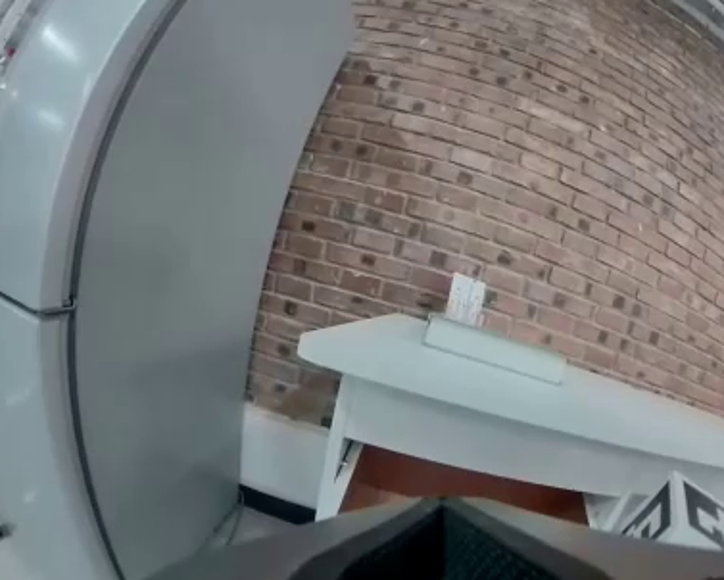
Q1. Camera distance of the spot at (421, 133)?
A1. 0.773 m

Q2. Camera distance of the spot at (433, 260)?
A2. 0.751 m

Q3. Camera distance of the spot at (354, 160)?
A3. 0.806 m

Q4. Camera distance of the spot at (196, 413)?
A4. 0.585 m

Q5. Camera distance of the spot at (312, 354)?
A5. 0.192 m

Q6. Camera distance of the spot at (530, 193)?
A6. 0.706 m

